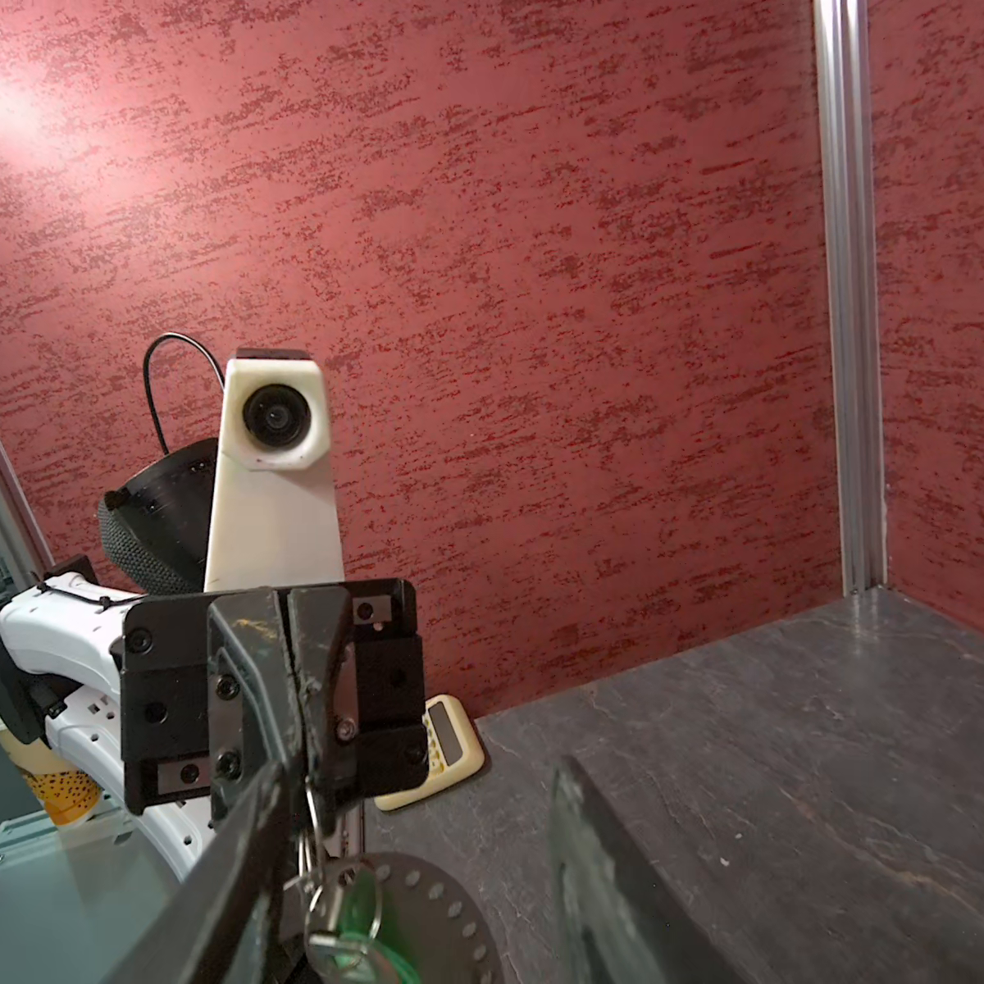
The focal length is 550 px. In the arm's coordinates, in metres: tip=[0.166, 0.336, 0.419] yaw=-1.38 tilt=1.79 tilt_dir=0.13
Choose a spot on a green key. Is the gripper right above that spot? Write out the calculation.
Green key: at (357, 925)
Going straight down, the gripper lands: below the image
Offset right in the image ≈ -0.019 m
Offset up in the image ≈ 0.012 m
Image right, in the arm's axes = (cos(yaw), sin(yaw)) = (cos(-1.38), sin(-1.38)) = (0.190, -0.982)
Image up, in the arm's axes = (-sin(yaw), cos(yaw)) = (0.982, 0.190)
Move = offset right * image right + offset up * image up = -0.019 * (0.190, -0.982) + 0.012 * (0.982, 0.190) = (0.008, 0.021) m
Goal = tip + move = (0.166, 0.336) + (0.008, 0.021) = (0.174, 0.357) m
Distance to move = sqrt(0.008^2 + 0.021^2) = 0.022 m
Lined up (within 0.02 m)? 0.022 >= 0.02, so no
